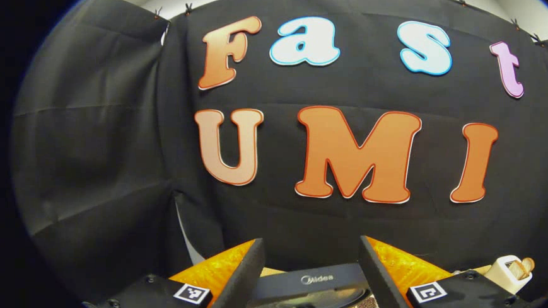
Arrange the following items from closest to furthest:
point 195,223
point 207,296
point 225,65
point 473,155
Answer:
point 207,296, point 473,155, point 225,65, point 195,223

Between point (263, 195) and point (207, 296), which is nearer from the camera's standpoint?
point (207, 296)

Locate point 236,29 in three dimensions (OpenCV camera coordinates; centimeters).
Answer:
(-17.2, -55.2, 64.4)

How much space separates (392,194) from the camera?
1.712ft

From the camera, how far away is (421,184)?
19.21 inches

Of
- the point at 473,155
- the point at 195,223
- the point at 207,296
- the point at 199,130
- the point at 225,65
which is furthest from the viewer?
the point at 195,223

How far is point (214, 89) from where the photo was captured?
712 mm

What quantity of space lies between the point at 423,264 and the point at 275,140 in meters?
0.579

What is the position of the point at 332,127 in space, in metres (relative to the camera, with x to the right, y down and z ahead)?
(0.168, -0.088, 0.559)

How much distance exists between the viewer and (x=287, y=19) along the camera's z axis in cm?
56.9

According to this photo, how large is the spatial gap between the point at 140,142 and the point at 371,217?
0.955 meters

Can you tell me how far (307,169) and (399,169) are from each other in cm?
28.2

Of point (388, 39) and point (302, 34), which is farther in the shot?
point (302, 34)

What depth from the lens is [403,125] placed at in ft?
1.599

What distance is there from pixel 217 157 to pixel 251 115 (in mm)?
235

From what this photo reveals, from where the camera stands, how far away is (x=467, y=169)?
0.424 m

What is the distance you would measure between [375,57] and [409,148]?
334mm

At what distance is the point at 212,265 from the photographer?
0.345 ft

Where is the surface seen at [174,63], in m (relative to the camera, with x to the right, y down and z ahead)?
(-0.503, -0.487, 0.798)

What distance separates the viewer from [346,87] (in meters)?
0.534

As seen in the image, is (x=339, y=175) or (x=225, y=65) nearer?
(x=339, y=175)

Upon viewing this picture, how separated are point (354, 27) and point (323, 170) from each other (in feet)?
1.798

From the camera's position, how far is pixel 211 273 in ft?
0.311
